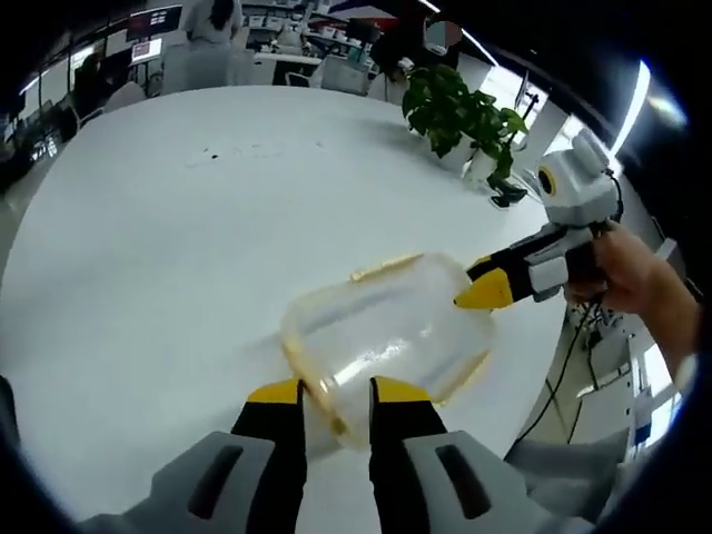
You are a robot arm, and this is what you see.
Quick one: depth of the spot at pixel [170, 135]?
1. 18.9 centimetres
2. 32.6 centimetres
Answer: 2
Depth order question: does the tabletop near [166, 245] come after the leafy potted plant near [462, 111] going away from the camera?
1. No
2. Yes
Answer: 1
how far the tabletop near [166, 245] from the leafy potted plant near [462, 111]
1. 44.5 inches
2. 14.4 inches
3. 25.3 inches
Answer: 3
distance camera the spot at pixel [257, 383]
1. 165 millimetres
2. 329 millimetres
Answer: 1
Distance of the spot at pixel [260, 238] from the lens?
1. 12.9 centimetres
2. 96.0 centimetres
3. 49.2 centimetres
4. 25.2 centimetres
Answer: 4
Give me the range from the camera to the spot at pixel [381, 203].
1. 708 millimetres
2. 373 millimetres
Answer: 2
